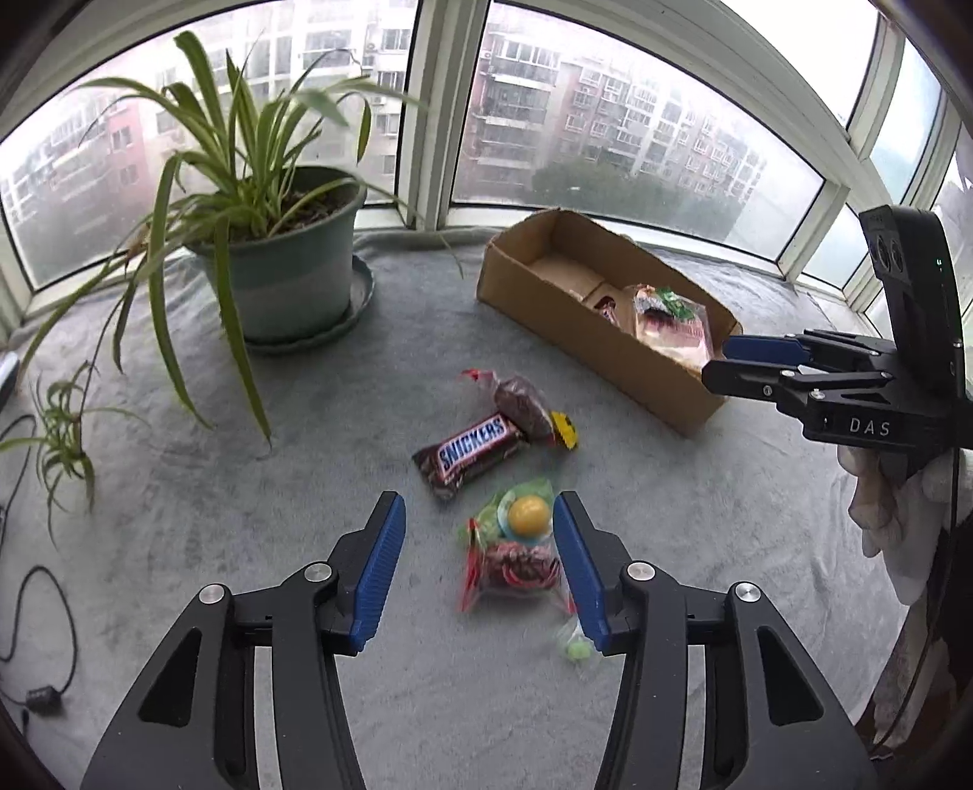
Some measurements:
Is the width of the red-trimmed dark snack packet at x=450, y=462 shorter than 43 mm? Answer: yep
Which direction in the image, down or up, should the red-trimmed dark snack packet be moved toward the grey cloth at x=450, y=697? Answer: down
